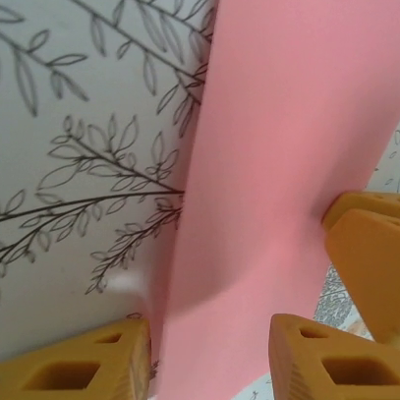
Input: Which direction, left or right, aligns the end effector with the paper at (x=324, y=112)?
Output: right
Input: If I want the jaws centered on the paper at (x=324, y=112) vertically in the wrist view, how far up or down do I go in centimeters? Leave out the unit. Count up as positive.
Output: 4.5
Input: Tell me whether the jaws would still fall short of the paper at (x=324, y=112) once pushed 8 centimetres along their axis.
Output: No.
